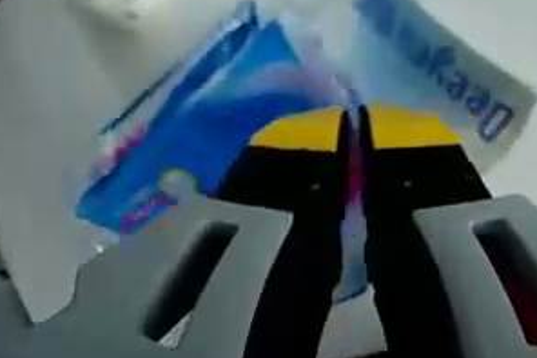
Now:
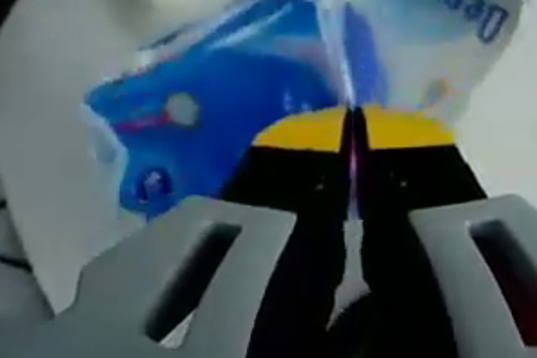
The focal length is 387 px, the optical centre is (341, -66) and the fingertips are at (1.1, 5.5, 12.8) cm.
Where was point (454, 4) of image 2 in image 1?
[456, 94]
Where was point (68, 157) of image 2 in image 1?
[48, 178]
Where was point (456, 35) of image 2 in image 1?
[455, 118]
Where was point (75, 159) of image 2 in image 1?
[55, 182]
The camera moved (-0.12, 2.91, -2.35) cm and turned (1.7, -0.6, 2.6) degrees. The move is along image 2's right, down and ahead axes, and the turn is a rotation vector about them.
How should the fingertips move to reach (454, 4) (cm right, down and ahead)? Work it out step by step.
Same point in image 1: (456, 94)
Lens distortion: too large to triangulate
Depth by eye ≈ 14.4 cm
Right of the camera ≈ 4.4 cm
Down from the camera ≈ 2.7 cm
Offset = (right, down, depth) − fingertips = (4.4, 2.7, 14.4) − (1.1, 5.5, 12.8) = (3.3, -2.8, 1.6) cm
Between the fingers? no
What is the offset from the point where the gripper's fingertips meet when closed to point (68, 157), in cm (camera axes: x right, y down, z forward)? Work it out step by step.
Same point in image 1: (48, 178)
Lens distortion: too large to triangulate
Depth by eye ≈ 18.7 cm
Right of the camera ≈ -19.4 cm
Down from the camera ≈ 15.8 cm
Offset = (right, down, depth) − fingertips = (-19.4, 15.8, 18.7) − (1.1, 5.5, 12.8) = (-20.5, 10.3, 5.9) cm
Between the fingers? no
